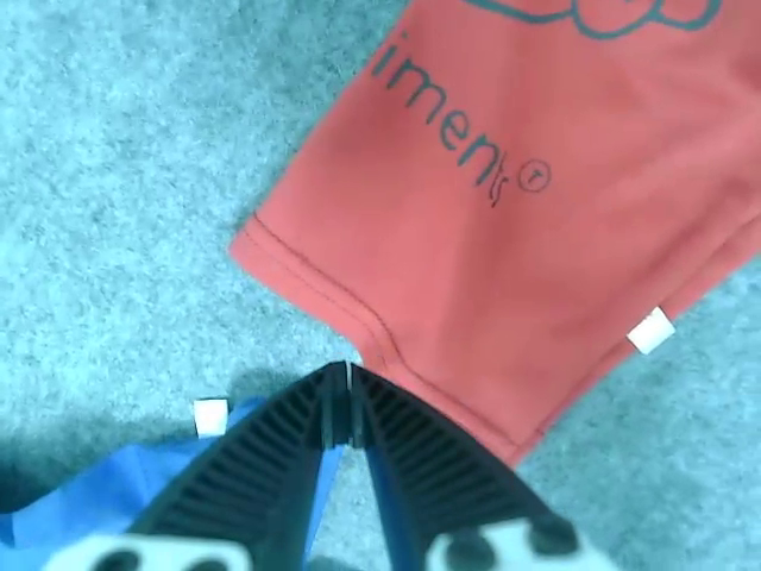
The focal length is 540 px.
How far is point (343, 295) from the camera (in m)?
0.195
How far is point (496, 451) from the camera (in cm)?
20.9
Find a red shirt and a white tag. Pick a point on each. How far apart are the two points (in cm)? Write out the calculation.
Red shirt: at (535, 238), depth ≈ 18.6 cm
White tag: at (211, 414), depth ≈ 21.4 cm
Offset across the image ≈ 13.9 cm
Depth offset = 21.4 - 18.6 = 2.8 cm
Total distance = √(offset across the image² + depth offset²) = √(13.9² + 2.8²) = 14.2 cm
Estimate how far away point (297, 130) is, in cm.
18.0
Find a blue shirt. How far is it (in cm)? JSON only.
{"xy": [83, 524], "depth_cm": 20.5}
